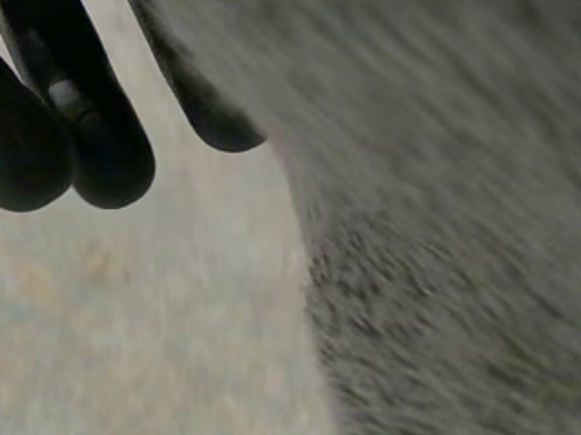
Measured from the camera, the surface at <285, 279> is 0.679 m away.
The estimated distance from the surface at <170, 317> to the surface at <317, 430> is 0.173 m.
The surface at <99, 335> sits 0.643 m from the camera.
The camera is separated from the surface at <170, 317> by 0.656 m.
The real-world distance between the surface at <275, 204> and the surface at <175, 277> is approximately 0.117 m.
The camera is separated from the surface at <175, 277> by 0.661 m.
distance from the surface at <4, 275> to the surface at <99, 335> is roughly 0.103 m
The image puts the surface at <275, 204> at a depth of 0.684 m.
